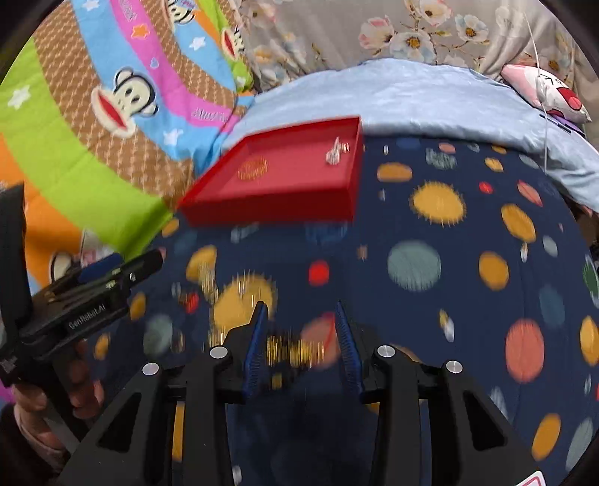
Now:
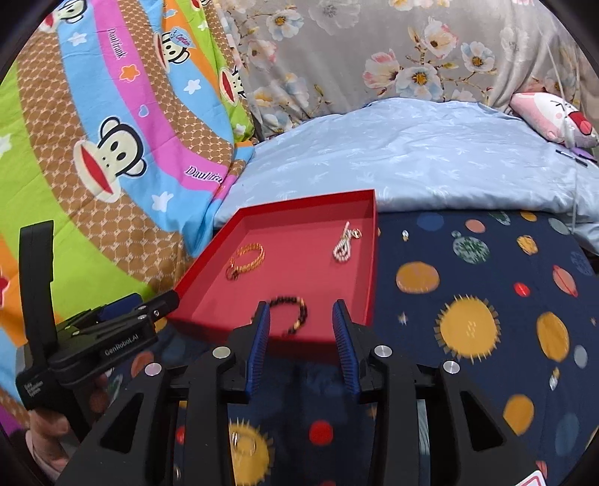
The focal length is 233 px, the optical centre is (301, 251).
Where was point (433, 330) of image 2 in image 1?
[407, 201]
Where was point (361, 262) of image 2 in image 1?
[348, 164]
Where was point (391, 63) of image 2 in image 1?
[386, 27]
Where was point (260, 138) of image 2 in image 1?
[259, 90]
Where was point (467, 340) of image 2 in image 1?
[437, 209]
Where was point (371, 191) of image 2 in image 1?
[358, 118]
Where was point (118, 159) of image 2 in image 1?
[132, 102]
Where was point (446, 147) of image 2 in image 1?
[429, 97]
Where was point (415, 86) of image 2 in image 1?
[408, 49]
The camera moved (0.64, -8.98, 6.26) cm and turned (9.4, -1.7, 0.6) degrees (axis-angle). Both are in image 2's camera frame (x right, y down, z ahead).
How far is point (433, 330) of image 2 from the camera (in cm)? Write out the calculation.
Same point in image 1: (407, 201)
Lens distortion: too large to triangulate
Depth ≈ 18.0 cm
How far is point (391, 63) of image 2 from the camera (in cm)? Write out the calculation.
Same point in image 1: (386, 27)
Lens distortion: too large to triangulate
Depth ≈ 68.0 cm
